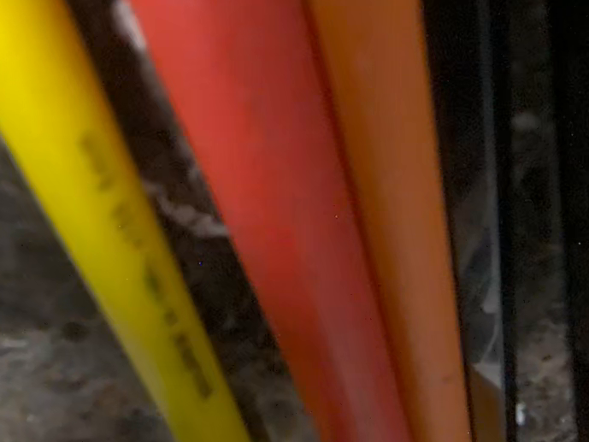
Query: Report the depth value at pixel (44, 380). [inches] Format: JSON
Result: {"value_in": 2.8}
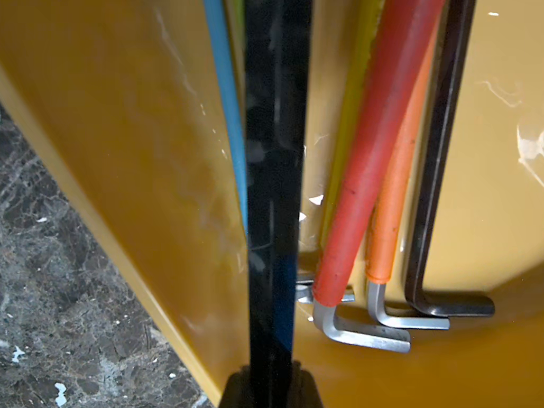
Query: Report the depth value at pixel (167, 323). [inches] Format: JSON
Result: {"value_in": 4.1}
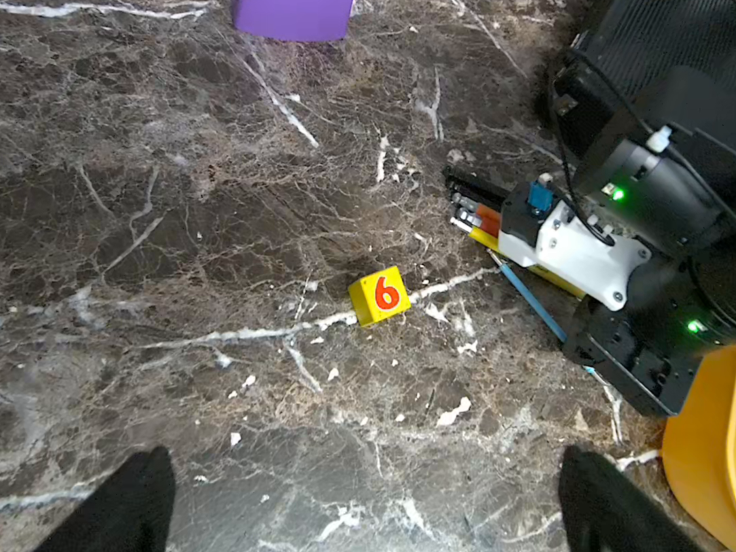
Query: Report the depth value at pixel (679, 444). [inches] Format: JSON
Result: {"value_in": 14.7}
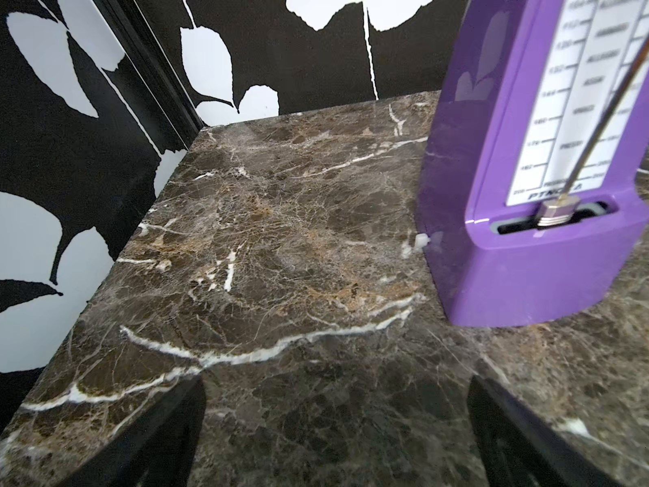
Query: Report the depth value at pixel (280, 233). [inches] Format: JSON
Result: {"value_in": 9.8}
